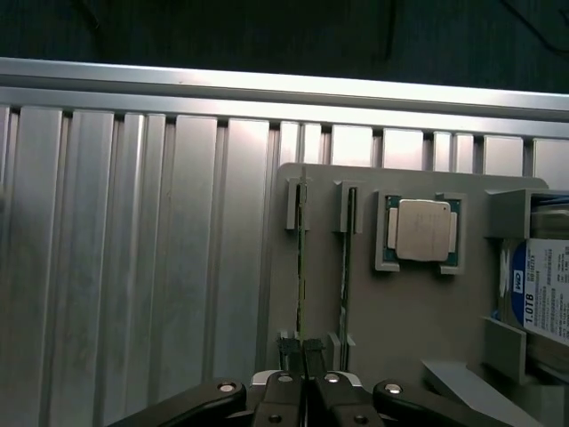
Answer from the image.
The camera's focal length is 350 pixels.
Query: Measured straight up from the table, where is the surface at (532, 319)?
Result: 4.8 centimeters
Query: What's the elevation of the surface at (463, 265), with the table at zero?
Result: 1.9 centimeters
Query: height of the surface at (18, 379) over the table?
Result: 0.0 centimeters
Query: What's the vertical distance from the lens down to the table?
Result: 26.6 centimeters
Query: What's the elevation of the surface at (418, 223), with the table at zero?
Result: 2.2 centimeters
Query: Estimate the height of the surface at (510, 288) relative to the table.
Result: 2.7 centimeters
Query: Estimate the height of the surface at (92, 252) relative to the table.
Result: 0.0 centimeters
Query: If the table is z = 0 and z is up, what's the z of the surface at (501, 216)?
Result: 2.3 centimeters
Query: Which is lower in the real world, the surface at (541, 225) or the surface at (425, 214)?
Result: the surface at (425, 214)
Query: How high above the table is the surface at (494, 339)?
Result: 1.9 centimeters
